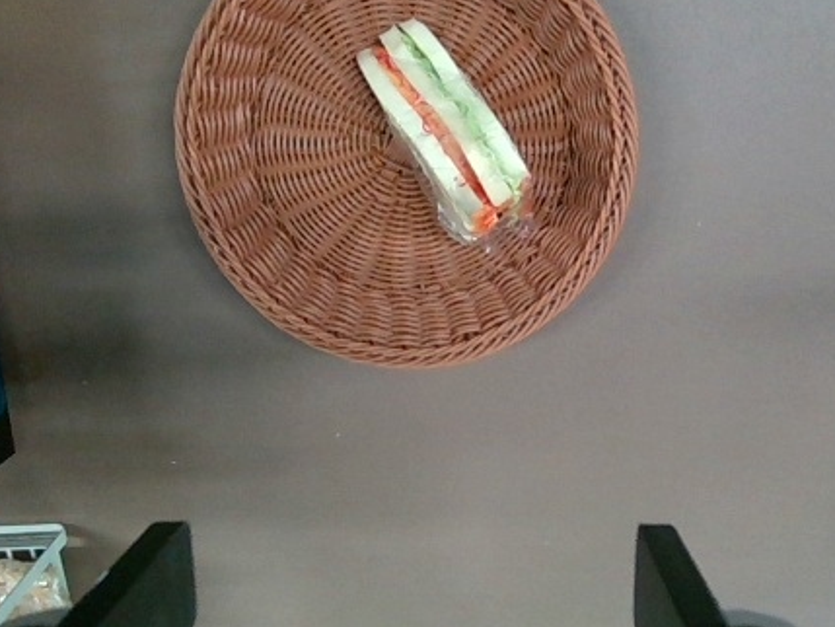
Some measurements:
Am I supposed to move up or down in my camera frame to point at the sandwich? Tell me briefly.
Up, in the image.
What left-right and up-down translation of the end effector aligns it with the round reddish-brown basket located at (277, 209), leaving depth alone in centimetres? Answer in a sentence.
The move is 12.6 cm to the left and 5.0 cm up.
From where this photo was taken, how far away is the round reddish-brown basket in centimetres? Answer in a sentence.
I'd estimate 53.1 cm.
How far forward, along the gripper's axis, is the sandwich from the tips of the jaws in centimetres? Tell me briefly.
29.0 cm along the approach axis.
